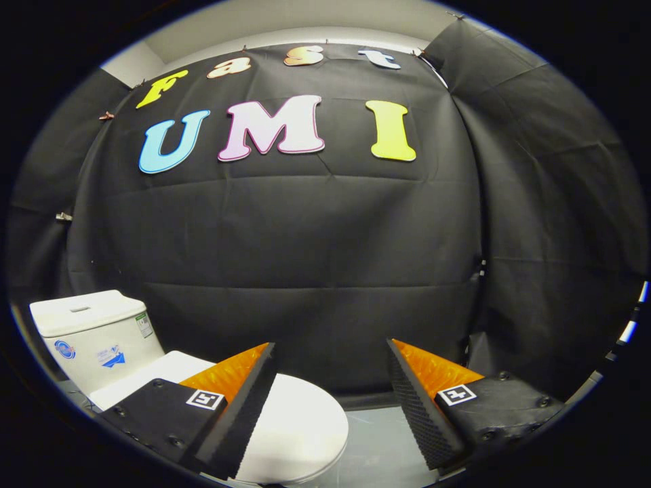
### From point (414, 102), how far is point (208, 347) (millimeters)? Digits only.
1343

### From where this photo was taken, how far away is point (208, 347) (millimeters)? Digits only.
622

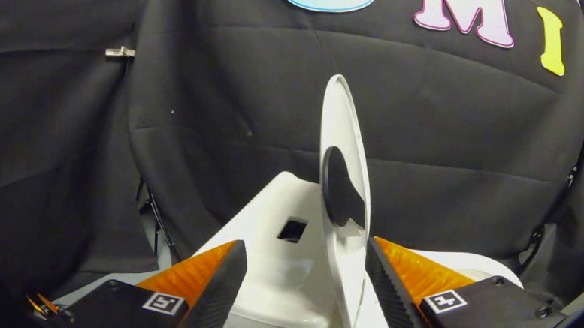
### From the black cloth wall at (243, 92), how far is the small silver metal clip at (119, 52) (millimeters)? Digits only.
489

### From where this photo was taken, how far away is the small silver metal clip at (119, 52) (millimeters)? Digits only.
596

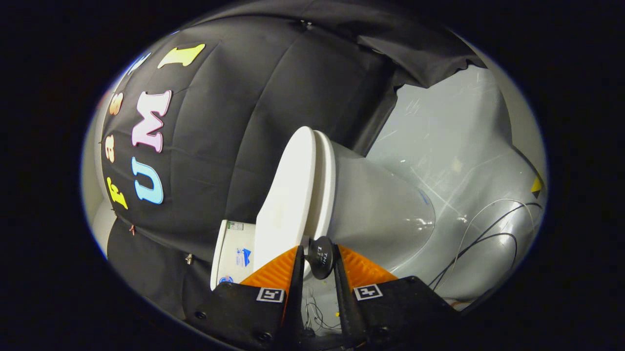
### From point (281, 141), how far is the scratched grey floor at (439, 146) (millimeters)? Digits only.
651

### From where this photo was taken, how far away is the scratched grey floor at (439, 146) (millimeters)? Digits only.
440

